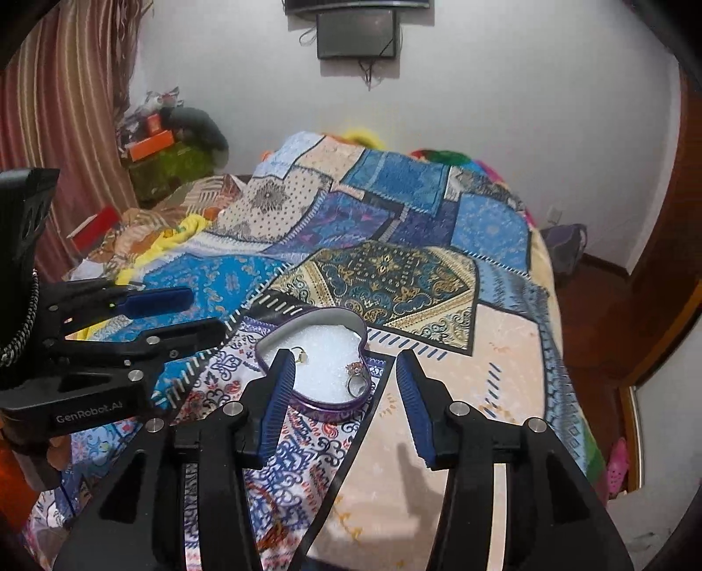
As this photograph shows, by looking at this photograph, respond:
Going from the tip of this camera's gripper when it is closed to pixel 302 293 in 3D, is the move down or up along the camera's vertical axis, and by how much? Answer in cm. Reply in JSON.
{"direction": "up", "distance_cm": 3.4}

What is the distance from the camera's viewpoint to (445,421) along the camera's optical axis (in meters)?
0.07

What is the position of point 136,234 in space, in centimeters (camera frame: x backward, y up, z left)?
(-75.4, 20.1, 73.6)

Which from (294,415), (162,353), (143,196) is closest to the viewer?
(162,353)

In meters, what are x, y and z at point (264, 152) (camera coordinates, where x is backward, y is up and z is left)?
(-1.490, 0.864, 0.481)

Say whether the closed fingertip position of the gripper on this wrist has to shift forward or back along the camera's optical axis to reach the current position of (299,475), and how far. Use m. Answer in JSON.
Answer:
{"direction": "forward", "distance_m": 0.031}

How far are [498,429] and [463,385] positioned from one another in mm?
173

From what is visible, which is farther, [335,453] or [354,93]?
[354,93]

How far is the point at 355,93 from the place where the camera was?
3.735ft

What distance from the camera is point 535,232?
0.55 m

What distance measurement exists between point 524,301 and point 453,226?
1.019 feet

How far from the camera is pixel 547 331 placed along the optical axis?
0.28m

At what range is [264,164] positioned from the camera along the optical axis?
0.67 meters

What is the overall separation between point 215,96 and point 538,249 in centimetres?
186.8

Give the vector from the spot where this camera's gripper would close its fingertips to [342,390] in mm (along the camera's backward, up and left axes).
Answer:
(-69, -39, 0)

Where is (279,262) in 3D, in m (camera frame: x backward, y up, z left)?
(-0.368, 0.039, 0.086)

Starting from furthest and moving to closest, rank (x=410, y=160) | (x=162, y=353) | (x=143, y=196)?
(x=143, y=196), (x=410, y=160), (x=162, y=353)

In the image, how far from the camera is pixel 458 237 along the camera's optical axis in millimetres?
553

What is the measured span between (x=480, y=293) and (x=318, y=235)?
0.31 metres

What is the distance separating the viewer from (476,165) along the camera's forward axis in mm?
645

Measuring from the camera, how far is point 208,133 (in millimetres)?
1329

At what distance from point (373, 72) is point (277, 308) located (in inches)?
53.44

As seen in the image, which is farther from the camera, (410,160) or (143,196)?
(143,196)

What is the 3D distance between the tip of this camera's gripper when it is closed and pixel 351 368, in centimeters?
9.0

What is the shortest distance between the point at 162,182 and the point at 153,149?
22.0 cm

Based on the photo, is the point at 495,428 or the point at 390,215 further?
the point at 390,215

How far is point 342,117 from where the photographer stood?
4.101 feet
